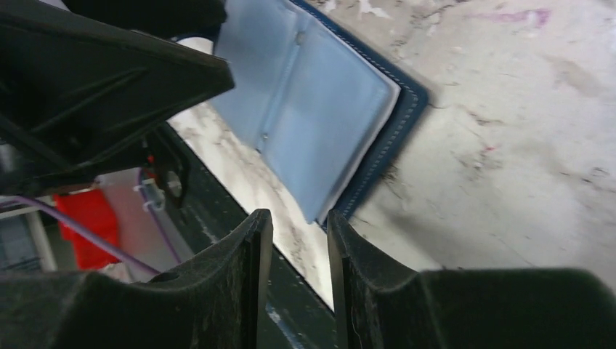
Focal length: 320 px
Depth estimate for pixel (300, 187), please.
About 194 millimetres from the camera.
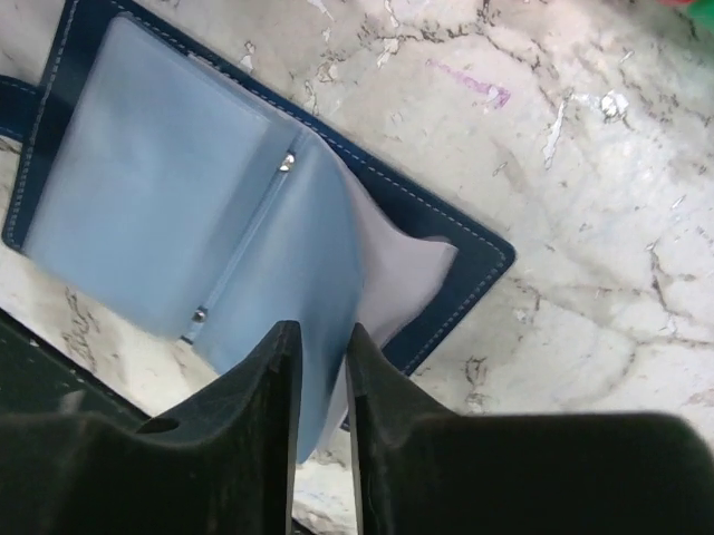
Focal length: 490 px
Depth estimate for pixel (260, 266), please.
About 161 millimetres from the camera.
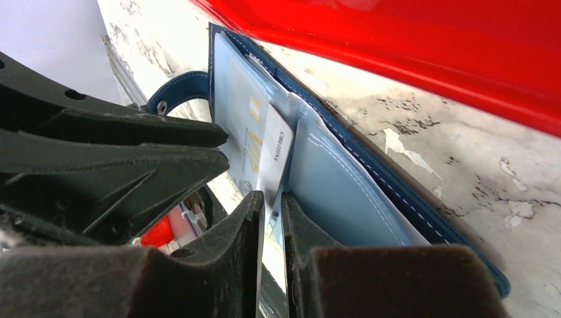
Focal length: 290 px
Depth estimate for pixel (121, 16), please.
About 323 millimetres from the camera.
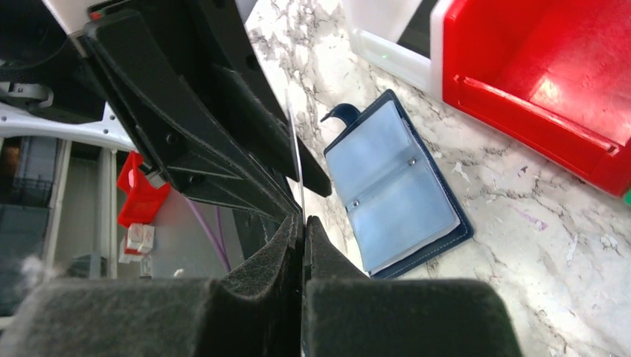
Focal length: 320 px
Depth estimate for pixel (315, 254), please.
About 94 millimetres from the camera.
